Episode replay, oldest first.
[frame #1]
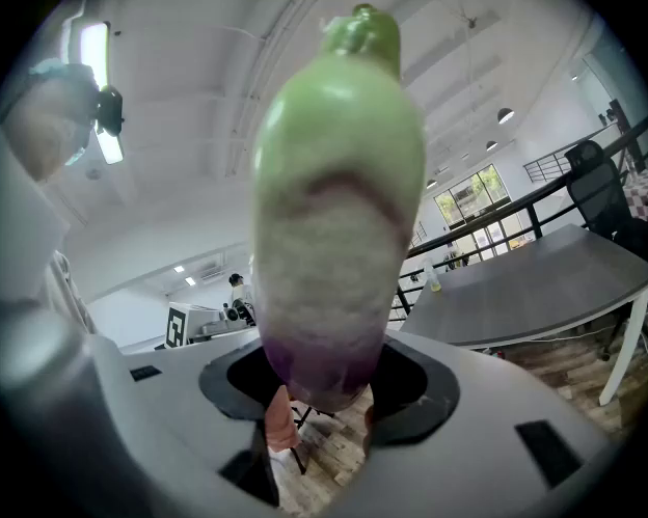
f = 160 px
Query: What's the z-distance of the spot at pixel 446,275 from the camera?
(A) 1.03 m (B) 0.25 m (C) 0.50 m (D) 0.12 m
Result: A
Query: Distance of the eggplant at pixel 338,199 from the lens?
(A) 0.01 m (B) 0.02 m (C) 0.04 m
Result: C
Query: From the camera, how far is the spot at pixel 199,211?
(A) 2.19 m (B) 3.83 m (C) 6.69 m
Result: A
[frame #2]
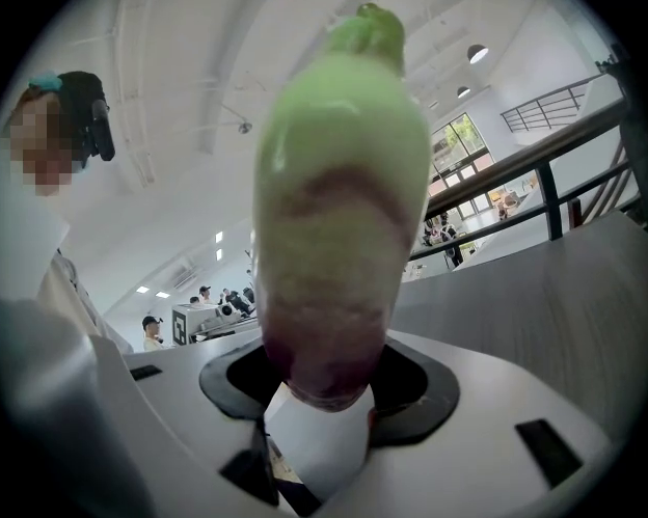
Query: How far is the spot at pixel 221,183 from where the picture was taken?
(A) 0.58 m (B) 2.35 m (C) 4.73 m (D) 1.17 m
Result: B
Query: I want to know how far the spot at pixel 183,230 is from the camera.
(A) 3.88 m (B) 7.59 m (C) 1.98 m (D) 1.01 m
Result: C
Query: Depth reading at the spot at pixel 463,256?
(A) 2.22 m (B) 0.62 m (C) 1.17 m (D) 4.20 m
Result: D
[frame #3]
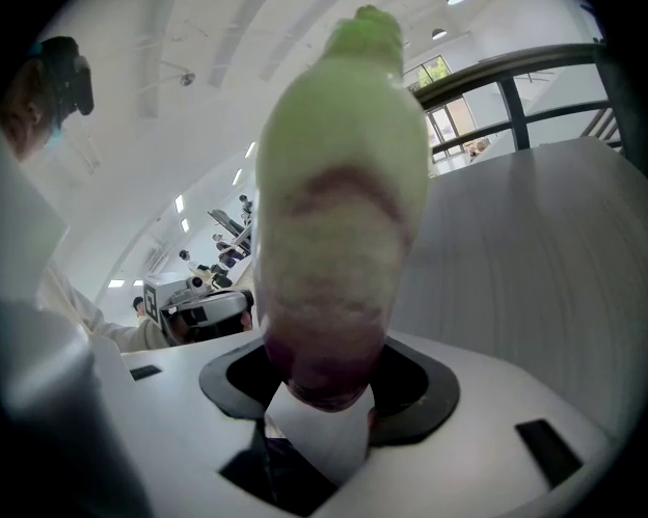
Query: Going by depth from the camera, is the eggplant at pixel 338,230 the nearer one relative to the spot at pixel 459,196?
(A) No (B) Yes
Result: B
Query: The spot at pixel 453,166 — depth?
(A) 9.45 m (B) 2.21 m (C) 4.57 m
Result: C
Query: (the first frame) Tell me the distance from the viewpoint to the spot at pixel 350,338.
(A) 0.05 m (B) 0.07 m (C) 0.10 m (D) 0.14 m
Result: A
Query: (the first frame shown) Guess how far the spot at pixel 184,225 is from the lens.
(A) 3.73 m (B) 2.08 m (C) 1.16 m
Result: B
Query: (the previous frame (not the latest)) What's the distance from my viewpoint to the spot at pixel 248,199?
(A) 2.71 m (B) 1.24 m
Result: A
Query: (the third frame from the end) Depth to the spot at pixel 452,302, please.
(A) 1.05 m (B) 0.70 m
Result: B
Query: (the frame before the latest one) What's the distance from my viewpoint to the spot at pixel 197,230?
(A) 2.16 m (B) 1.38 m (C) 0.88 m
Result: A
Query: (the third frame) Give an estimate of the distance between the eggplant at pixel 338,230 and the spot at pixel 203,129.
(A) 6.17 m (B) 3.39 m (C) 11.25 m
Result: B
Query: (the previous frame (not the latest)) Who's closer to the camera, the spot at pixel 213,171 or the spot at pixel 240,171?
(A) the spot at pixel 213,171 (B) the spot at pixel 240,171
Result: A
